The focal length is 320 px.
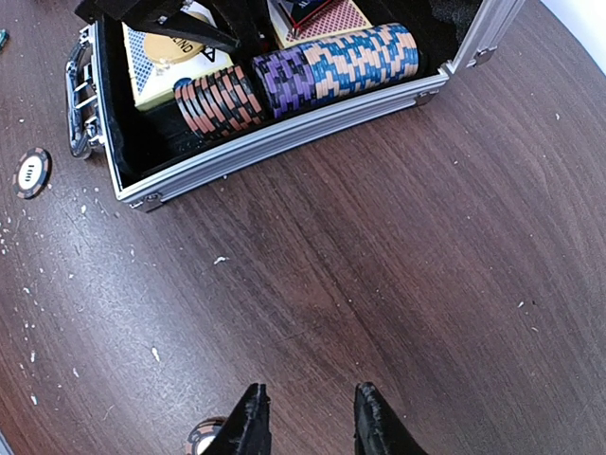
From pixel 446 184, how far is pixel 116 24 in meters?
0.262

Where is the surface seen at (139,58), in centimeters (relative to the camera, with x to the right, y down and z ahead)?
(-10.9, -10.9, 17.0)

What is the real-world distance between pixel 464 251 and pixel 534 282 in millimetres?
65

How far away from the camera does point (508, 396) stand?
0.547 feet

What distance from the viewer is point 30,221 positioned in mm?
170

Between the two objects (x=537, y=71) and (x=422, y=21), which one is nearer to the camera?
(x=422, y=21)

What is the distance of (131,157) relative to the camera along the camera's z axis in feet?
0.500

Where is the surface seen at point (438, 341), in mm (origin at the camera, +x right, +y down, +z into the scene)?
(78, 69, 173)

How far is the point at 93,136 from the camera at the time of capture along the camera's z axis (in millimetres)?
157

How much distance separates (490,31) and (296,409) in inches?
9.23

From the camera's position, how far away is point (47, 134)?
0.602ft

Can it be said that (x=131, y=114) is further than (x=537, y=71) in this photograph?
No

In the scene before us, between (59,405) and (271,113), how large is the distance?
235mm

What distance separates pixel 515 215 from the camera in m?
0.192

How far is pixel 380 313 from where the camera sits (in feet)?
0.572

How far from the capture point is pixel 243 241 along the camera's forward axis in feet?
0.584

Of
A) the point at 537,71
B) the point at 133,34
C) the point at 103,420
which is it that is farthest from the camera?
the point at 537,71
